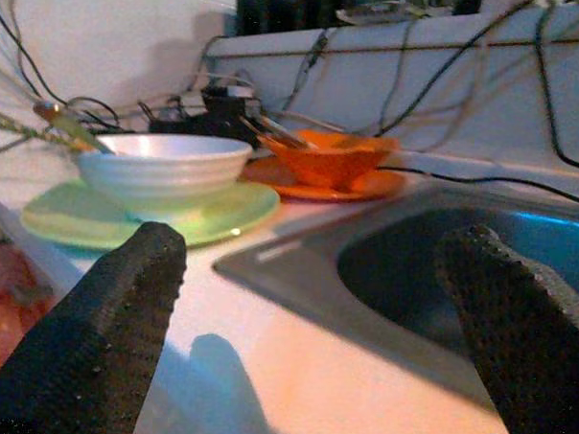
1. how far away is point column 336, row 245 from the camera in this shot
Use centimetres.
32.8 centimetres
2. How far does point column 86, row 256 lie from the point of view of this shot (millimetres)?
275 millimetres
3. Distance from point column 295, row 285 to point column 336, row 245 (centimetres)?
8.5 centimetres
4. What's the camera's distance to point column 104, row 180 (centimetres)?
28.8 centimetres
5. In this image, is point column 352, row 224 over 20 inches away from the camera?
No
